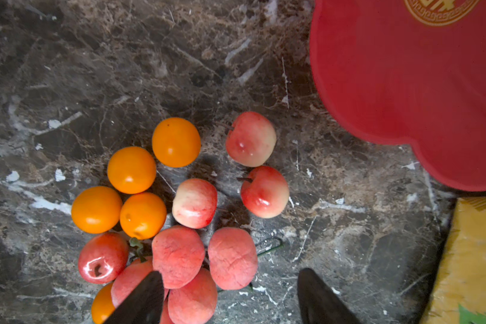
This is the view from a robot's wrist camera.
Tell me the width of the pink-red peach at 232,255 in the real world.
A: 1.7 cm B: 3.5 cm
B
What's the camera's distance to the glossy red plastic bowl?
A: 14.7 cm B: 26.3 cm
A
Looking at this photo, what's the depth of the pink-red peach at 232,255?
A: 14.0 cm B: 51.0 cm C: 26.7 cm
A
